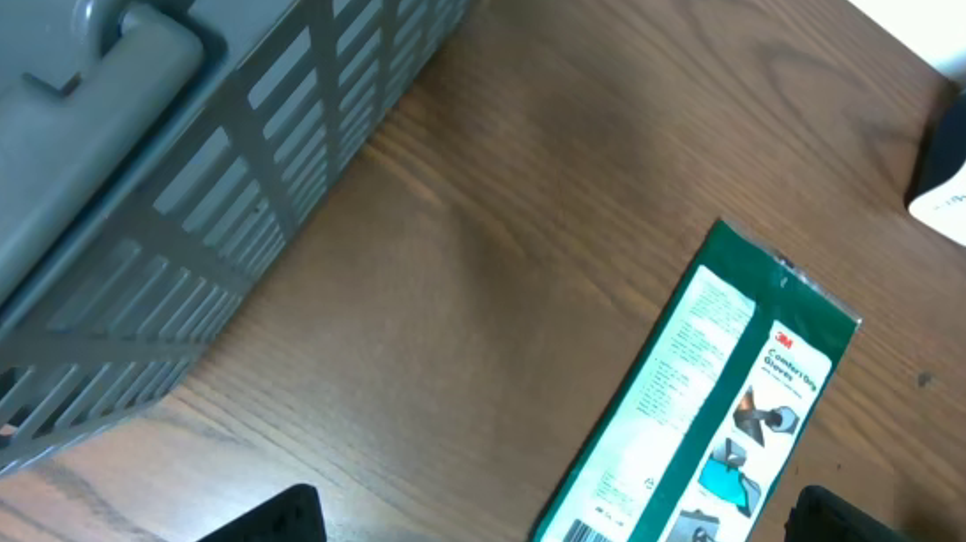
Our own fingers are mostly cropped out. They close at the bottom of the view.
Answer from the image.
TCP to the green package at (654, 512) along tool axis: 21 cm
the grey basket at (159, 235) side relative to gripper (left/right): left
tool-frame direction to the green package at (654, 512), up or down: down
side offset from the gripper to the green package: right 6 cm
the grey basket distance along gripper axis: 7 cm
